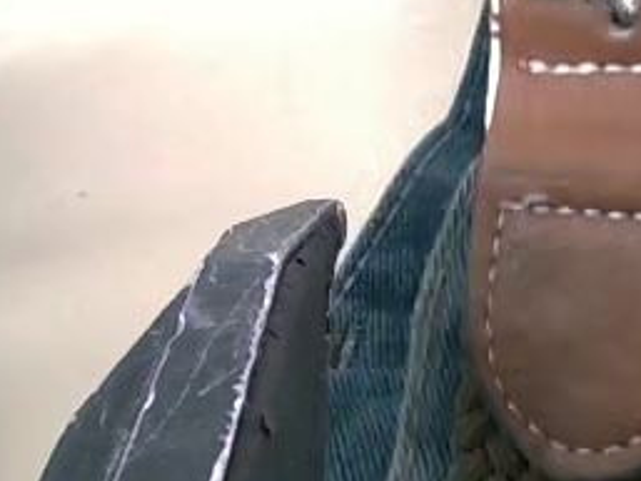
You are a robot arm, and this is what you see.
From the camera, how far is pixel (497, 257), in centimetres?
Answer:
12.9 cm
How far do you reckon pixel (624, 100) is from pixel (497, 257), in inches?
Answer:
1.1 in
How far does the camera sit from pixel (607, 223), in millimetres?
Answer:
120 mm
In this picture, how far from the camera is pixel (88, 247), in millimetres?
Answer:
206 mm
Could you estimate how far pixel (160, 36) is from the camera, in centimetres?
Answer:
23.5 cm
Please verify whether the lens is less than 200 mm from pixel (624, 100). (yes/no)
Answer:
yes
